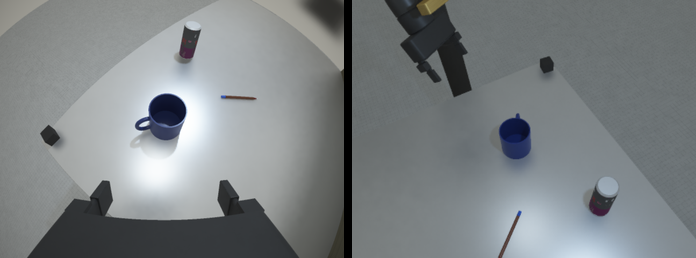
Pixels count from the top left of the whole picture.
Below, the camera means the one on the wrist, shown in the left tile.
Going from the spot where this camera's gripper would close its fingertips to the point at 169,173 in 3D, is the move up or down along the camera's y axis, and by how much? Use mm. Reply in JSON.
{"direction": "down", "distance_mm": 46}

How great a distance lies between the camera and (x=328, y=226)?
349mm

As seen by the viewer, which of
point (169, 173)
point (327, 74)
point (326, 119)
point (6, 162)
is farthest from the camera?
point (6, 162)

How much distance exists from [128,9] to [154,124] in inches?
102.49

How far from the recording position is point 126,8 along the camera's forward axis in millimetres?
2056

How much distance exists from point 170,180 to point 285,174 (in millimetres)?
365

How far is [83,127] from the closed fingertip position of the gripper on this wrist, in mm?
360

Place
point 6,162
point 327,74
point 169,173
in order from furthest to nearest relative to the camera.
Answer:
point 6,162
point 327,74
point 169,173

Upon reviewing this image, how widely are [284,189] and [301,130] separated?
25.3 cm

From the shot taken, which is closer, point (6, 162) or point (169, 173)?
point (169, 173)

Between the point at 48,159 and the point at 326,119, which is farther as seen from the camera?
the point at 48,159

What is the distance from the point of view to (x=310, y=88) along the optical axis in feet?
1.959

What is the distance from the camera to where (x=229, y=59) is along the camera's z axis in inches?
22.50

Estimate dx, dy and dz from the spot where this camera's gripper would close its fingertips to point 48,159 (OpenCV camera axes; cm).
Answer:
(-106.2, 20.6, 97.2)

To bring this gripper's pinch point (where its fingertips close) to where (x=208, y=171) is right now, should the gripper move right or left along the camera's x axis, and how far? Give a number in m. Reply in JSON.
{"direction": "right", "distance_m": 0.101}

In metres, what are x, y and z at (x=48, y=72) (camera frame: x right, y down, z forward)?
(-1.443, -0.657, 1.457)

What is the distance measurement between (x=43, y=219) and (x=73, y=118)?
4.018ft

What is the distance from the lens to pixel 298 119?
50.6cm

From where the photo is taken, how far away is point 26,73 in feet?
4.703

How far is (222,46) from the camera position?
23.65 inches

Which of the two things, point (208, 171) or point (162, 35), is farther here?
point (162, 35)

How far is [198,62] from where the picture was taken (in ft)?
1.785

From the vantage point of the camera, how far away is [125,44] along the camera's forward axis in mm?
1699

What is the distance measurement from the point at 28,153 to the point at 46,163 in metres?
0.264

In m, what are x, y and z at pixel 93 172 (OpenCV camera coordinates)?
(-0.198, 0.109, 0.370)

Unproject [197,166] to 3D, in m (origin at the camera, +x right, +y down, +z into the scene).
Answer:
(0.066, 0.096, 0.405)

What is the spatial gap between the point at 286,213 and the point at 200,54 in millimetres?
622
